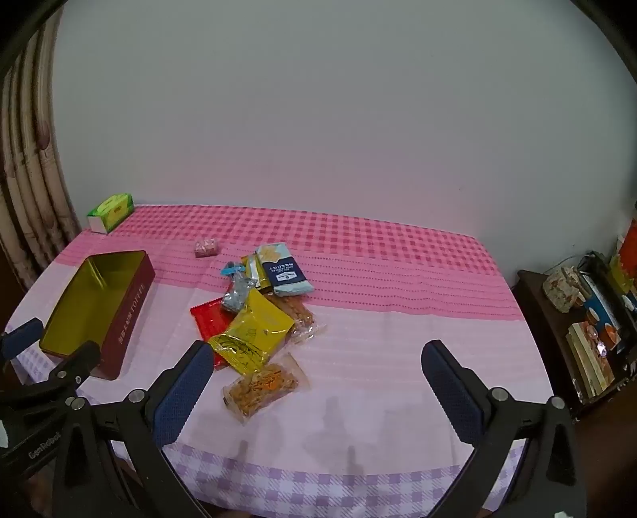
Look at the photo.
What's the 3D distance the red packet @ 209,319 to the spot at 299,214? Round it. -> 35 centimeters
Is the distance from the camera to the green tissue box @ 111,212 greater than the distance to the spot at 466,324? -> Yep
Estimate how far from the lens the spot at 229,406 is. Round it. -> 24 centimeters
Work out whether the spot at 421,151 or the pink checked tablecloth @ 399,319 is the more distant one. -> The spot at 421,151
